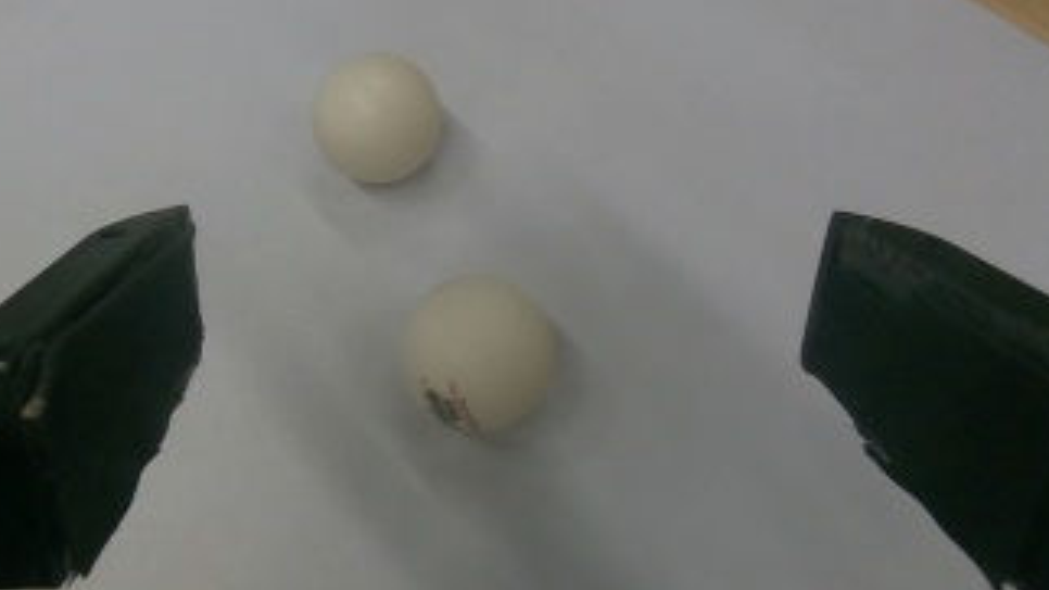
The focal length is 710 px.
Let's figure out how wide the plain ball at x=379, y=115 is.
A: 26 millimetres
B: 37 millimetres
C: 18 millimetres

B

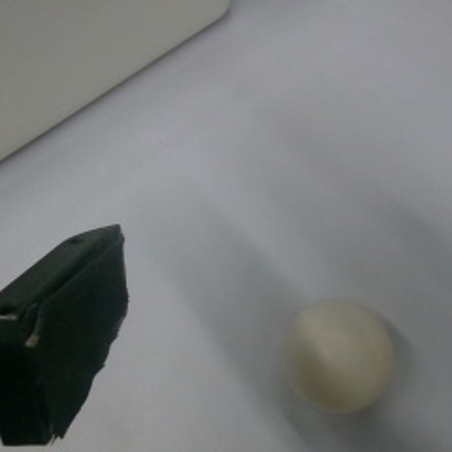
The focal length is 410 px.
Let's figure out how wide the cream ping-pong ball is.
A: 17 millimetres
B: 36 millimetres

B

